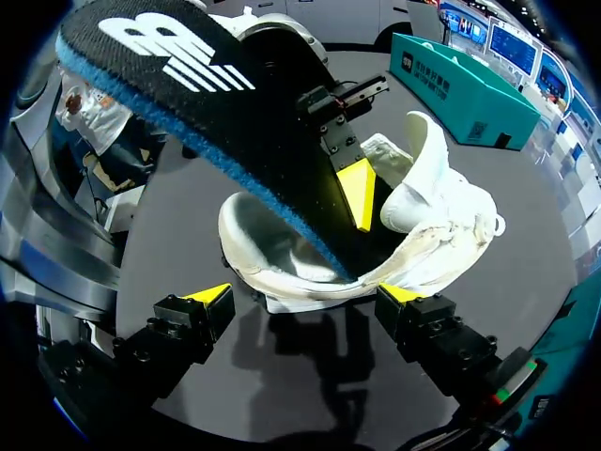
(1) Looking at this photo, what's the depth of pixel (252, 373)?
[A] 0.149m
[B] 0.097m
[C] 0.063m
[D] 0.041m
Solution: [A]
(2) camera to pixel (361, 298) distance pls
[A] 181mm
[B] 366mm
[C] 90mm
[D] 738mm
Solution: [A]
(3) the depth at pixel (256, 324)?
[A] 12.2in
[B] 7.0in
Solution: [B]
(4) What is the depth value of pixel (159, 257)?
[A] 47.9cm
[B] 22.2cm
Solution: [B]
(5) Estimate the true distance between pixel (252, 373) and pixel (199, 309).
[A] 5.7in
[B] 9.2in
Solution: [A]
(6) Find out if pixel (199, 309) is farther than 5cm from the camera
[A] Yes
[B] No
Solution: [A]
